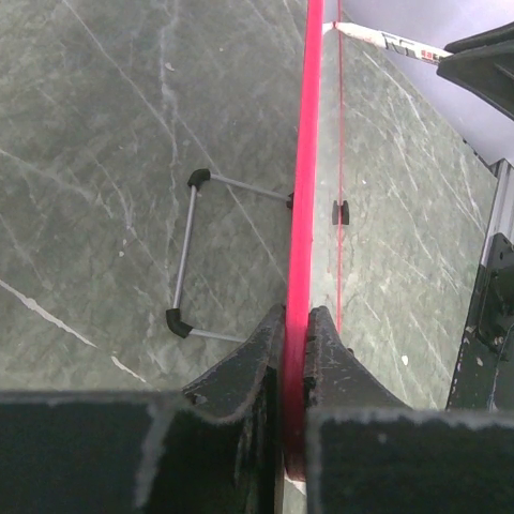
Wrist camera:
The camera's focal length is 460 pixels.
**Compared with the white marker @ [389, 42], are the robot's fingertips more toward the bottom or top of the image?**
bottom

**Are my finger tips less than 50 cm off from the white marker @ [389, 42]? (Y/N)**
Y

